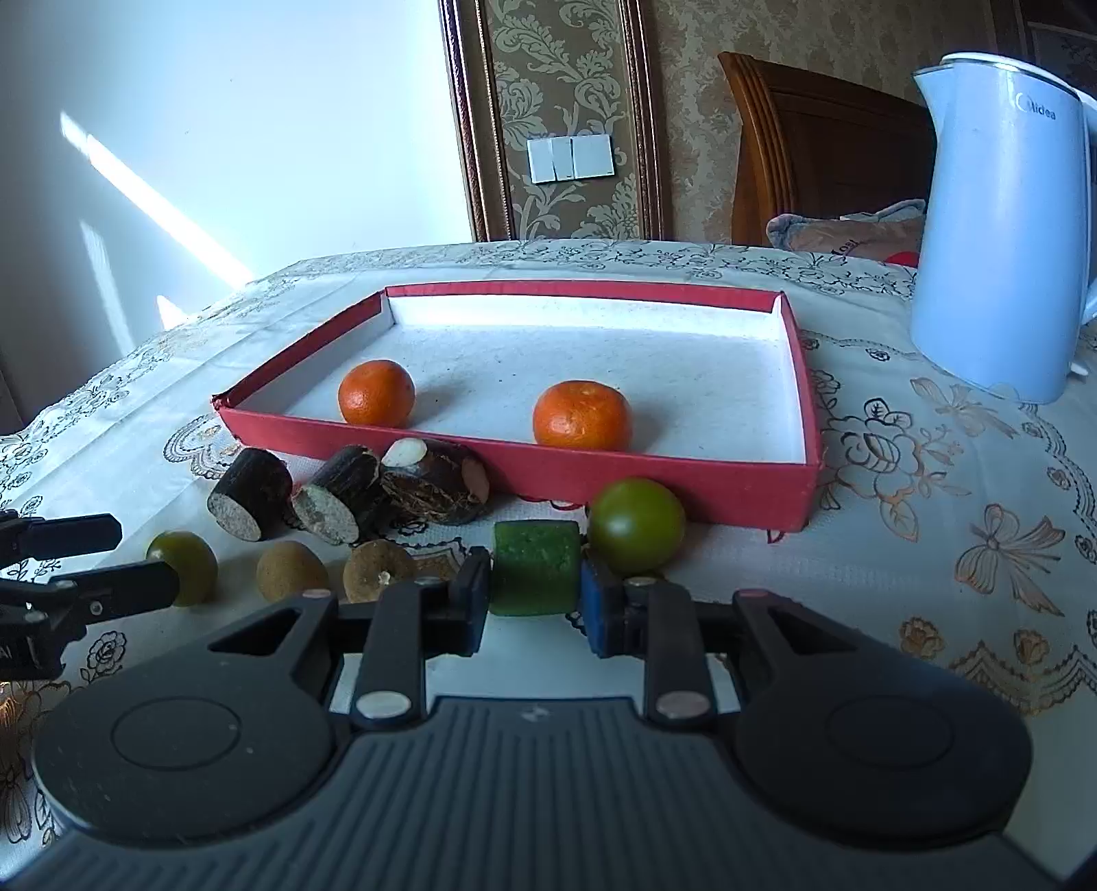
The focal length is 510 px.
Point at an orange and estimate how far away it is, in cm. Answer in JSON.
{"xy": [573, 412], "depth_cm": 21.7}
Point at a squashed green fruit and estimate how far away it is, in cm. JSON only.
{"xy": [184, 552], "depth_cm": 17.6}
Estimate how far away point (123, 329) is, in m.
0.837
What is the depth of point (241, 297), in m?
0.679
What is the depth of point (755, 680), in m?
0.067
